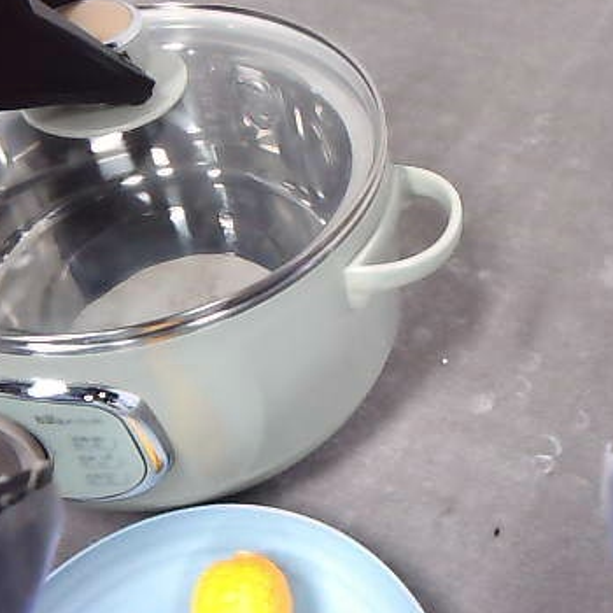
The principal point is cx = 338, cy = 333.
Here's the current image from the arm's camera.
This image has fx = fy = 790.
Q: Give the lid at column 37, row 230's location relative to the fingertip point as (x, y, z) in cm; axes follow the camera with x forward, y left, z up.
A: [30.4, 16.6, 8.3]
